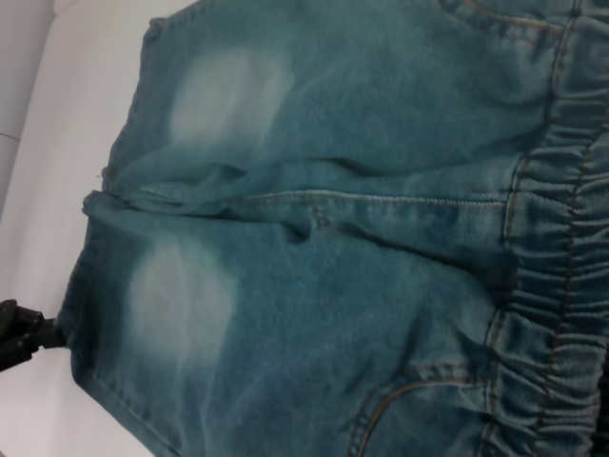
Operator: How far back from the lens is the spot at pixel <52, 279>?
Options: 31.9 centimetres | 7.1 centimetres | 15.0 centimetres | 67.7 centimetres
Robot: 67.7 centimetres
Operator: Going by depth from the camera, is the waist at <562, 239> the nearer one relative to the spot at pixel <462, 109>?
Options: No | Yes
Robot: Yes
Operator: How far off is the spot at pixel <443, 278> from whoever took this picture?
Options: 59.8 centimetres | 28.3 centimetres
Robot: 28.3 centimetres
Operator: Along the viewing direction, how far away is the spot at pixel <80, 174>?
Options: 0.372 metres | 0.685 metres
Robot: 0.685 metres
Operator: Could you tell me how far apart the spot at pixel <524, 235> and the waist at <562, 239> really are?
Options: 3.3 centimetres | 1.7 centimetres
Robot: 1.7 centimetres
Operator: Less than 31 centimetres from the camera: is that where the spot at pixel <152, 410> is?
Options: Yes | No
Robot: No
